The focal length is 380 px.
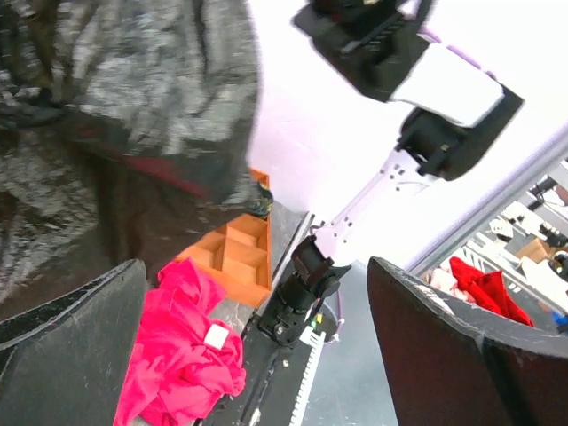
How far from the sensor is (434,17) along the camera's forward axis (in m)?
0.70

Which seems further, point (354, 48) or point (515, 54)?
point (515, 54)

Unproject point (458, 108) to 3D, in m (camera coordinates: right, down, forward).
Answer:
(0.182, -0.110, 0.414)

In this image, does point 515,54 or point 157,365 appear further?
point 515,54

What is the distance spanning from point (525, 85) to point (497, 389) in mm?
803

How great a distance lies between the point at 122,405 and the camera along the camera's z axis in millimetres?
410

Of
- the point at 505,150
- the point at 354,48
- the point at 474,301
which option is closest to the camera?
the point at 354,48

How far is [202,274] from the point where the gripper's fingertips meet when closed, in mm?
440

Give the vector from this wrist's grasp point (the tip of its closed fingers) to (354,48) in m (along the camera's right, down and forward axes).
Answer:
(0.062, -0.137, 0.129)

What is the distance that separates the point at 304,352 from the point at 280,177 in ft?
1.45

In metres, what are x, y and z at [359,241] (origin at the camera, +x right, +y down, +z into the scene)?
(0.112, 0.043, 0.580)

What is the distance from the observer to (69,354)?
8.5 centimetres

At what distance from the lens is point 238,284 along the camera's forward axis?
0.61m

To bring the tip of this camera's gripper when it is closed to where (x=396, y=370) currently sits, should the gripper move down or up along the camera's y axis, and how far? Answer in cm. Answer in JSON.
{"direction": "down", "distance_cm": 2.8}

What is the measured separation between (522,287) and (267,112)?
1081 millimetres

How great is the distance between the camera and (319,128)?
2.795ft

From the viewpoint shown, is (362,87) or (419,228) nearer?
(362,87)

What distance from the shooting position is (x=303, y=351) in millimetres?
630

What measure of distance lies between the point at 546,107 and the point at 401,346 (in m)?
0.79

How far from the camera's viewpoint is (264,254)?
28.11 inches

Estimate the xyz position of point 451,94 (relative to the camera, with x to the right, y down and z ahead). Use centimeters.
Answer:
(16.4, -11.7, 38.8)

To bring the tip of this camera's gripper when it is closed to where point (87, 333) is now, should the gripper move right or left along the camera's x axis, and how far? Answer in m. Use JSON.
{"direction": "left", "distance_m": 0.038}

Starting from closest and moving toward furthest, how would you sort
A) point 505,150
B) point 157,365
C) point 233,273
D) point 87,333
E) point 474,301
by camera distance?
point 87,333 → point 157,365 → point 233,273 → point 505,150 → point 474,301

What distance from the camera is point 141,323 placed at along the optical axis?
1.597 ft

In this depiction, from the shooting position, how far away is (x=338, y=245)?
58.3cm

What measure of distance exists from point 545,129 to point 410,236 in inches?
13.17

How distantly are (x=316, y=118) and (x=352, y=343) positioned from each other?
1.534 ft
